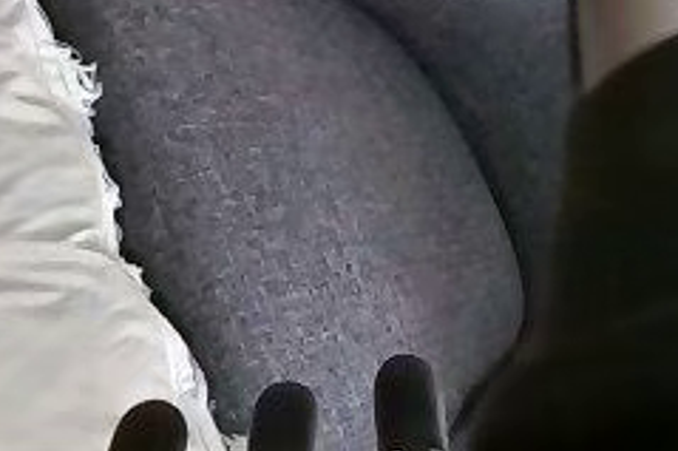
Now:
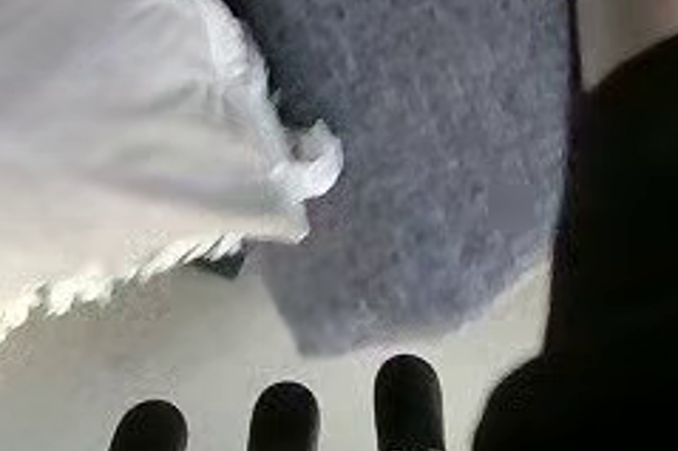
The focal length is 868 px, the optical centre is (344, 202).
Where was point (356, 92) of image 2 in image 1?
hidden
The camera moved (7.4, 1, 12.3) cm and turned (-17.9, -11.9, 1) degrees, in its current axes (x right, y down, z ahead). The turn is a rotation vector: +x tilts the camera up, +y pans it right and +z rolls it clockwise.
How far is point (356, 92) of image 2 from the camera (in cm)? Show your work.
Match in image 1: hidden, so can't triangulate
Depth ≈ 45.8 cm
